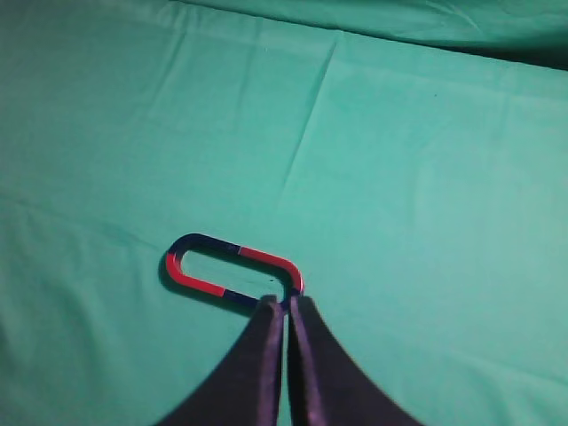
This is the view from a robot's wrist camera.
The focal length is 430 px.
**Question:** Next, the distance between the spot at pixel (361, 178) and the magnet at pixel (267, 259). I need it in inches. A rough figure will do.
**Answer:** 6

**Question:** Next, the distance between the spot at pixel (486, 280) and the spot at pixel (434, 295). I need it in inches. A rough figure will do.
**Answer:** 2

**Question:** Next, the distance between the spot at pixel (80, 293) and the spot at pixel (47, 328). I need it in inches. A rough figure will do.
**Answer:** 2

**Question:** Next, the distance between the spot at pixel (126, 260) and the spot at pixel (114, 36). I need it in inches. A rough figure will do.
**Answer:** 15

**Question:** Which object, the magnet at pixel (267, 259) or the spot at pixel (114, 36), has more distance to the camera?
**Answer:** spot at pixel (114, 36)

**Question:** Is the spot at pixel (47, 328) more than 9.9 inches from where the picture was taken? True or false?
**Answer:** true

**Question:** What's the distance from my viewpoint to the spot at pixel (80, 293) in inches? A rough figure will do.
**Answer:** 21

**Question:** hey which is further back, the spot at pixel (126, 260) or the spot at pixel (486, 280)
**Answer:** spot at pixel (126, 260)

